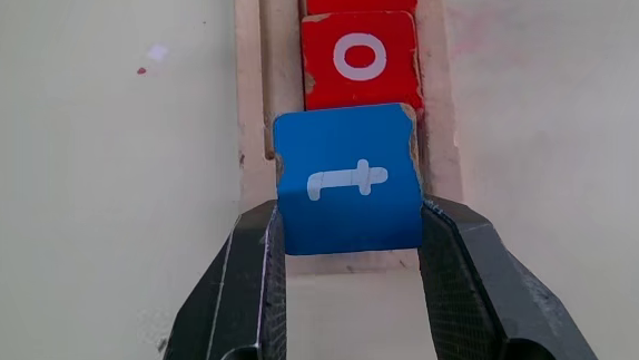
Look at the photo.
- Hey, how wide's the blue block located at column 349, row 182?
a: 0.005 m
b: 0.029 m
c: 0.009 m
d: 0.016 m
- b
- How far does the camera sit from the blue block located at column 349, row 182?
a: 0.171 m
b: 0.321 m
c: 0.091 m
d: 0.049 m
- c
